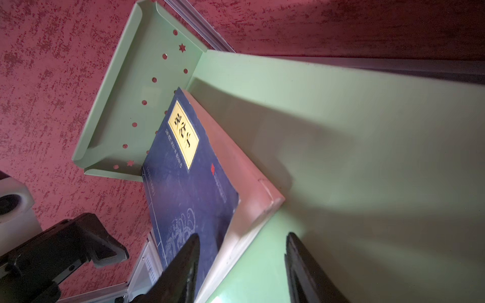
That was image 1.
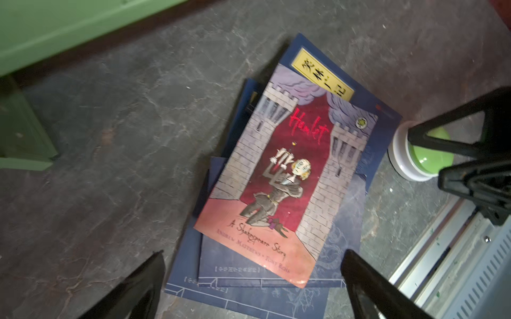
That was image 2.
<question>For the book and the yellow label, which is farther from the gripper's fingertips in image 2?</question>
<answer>the yellow label</answer>
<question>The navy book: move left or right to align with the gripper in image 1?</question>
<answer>right</answer>
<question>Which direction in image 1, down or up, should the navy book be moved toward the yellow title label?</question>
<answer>up</answer>
